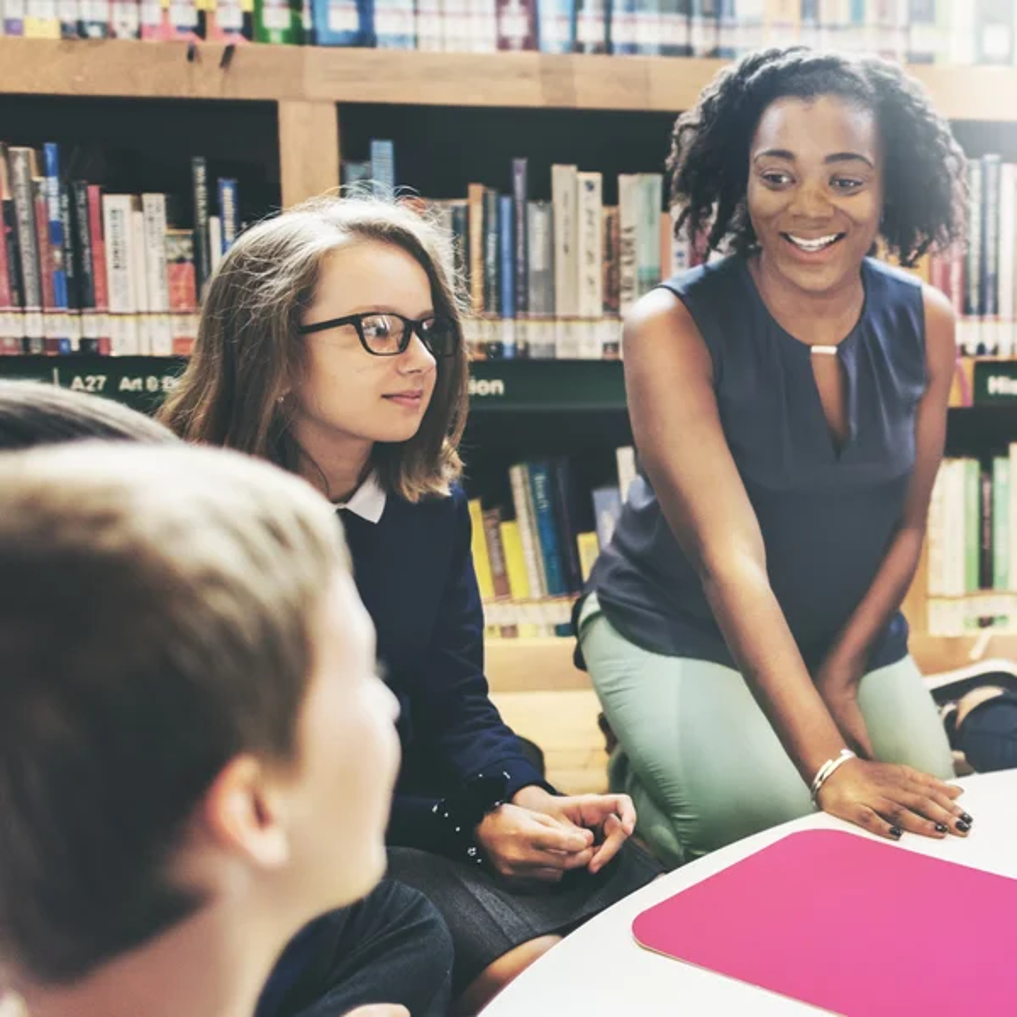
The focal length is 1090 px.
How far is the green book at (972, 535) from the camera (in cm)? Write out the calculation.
Edges: (973, 459), (973, 594)
Actual size ≈ 28.1 cm
Apparent size = 594 − 459 = 135 px
Depth = focal length × actual size ÷ apparent size = 1090 × 28.1 ÷ 135 = 226.9 cm
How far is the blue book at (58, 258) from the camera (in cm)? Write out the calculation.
Edges: (54, 143), (59, 351)
Actual size ≈ 37.1 cm
Apparent size = √((59 − 54)² + (351 − 143)²) = 208 px
Depth = focal length × actual size ÷ apparent size = 1090 × 37.1 ÷ 208 = 194.4 cm
